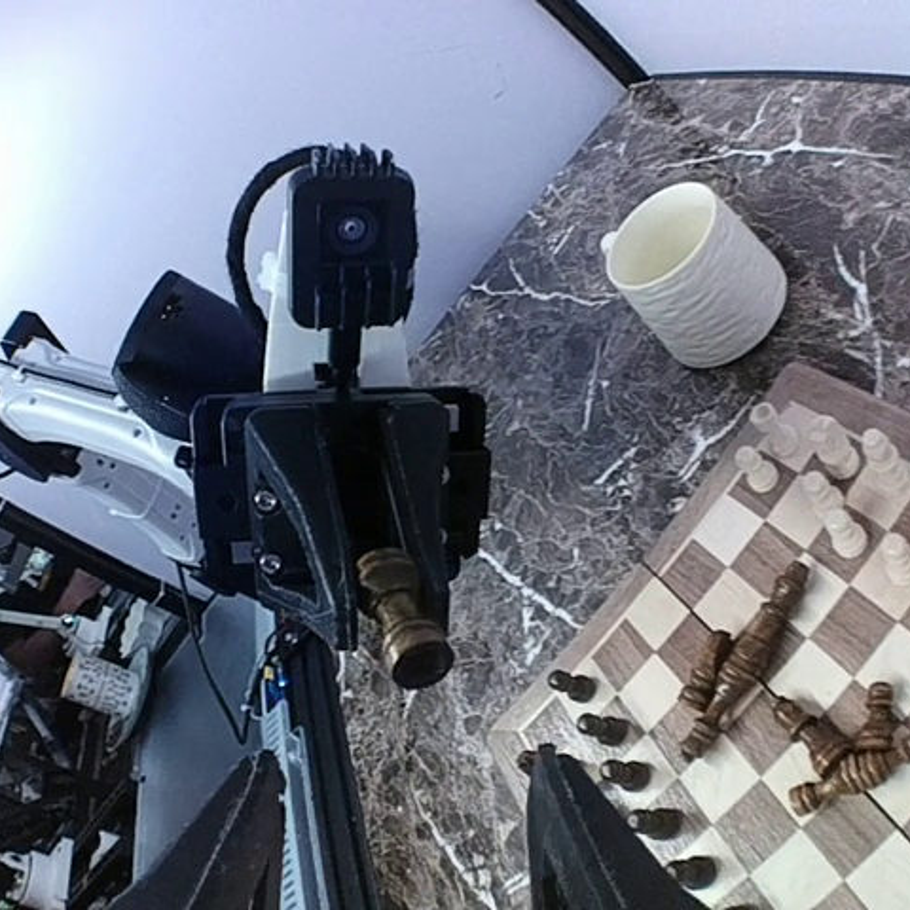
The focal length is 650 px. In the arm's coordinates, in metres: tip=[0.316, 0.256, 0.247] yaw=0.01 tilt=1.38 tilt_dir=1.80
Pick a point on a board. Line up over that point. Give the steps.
Board: pixel (861, 852)
Going straight down, the gripper lands at: (813, 854)
Error right in the image ~ 0.019 m
Error up in the image ~ -0.007 m
Image right, in the arm's axes = (cos(yaw), sin(yaw)) = (cos(0.01), sin(0.01)) = (1.000, 0.010)
Image up, in the arm's axes = (-sin(yaw), cos(yaw)) = (-0.010, 1.000)
Move = error right * image right + error up * image up = 0.019 * (1.000, 0.010) + (-0.007) * (-0.010, 1.000) = (0.019, -0.007) m
Target = tip + move = (0.316, 0.256) + (0.019, -0.007) = (0.335, 0.249) m
Length of the move = sqrt(0.019**2 + (-0.007)**2) = 0.02025 m
Lined up before the move (within 0.02 m)? 0.02025 >= 0.02, so no
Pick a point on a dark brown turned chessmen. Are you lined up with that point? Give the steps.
Dark brown turned chessmen: pixel (634, 776)
Going straight down, the gripper lands at: (813, 854)
Error right in the image ~ -0.071 m
Error up in the image ~ 0.064 m
Image right, in the arm's axes = (cos(yaw), sin(yaw)) = (cos(0.01), sin(0.01)) = (1.000, 0.010)
Image up, in the arm's axes = (-sin(yaw), cos(yaw)) = (-0.010, 1.000)
Move = error right * image right + error up * image up = -0.071 * (1.000, 0.010) + 0.064 * (-0.010, 1.000) = (-0.072, 0.063) m
Target = tip + move = (0.316, 0.256) + (-0.072, 0.063) = (0.244, 0.319) m
Length of the move = sqrt((-0.072)**2 + 0.063**2) = 0.096 m
Lined up (within 0.02 m)? 0.096 >= 0.02, so no
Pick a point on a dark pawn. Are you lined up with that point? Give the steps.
Dark pawn: pixel (700, 867)
Going straight down, the gripper lands at: (813, 854)
Error right in the image ~ -0.048 m
Error up in the image ~ 0.011 m
Image right, in the arm's axes = (cos(yaw), sin(yaw)) = (cos(0.01), sin(0.01)) = (1.000, 0.010)
Image up, in the arm's axes = (-sin(yaw), cos(yaw)) = (-0.010, 1.000)
Move = error right * image right + error up * image up = -0.048 * (1.000, 0.010) + 0.011 * (-0.010, 1.000) = (-0.048, 0.011) m
Target = tip + move = (0.316, 0.256) + (-0.048, 0.011) = (0.268, 0.267) m
Length of the move = sqrt((-0.048)**2 + 0.011**2) = 0.049 m
Lined up (within 0.02 m)? 0.049 >= 0.02, so no
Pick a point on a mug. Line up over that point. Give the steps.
Mug: pixel (692, 270)
Going straight down, the gripper lands at: (813, 854)
Error right in the image ~ 0.075 m, after correcting for the viewing angle (in raw pixels, the point is left of the landing spot)
Error up in the image ~ 0.292 m
Image right, in the arm's axes = (cos(yaw), sin(yaw)) = (cos(0.01), sin(0.01)) = (1.000, 0.010)
Image up, in the arm's axes = (-sin(yaw), cos(yaw)) = (-0.010, 1.000)
Move = error right * image right + error up * image up = 0.075 * (1.000, 0.010) + 0.292 * (-0.010, 1.000) = (0.072, 0.293) m
Target = tip + move = (0.316, 0.256) + (0.072, 0.293) = (0.388, 0.549) m
Length of the move = sqrt(0.072**2 + 0.293**2) = 0.302 m
Lined up before the move (within 0.02 m)? 0.302 >= 0.02, so no
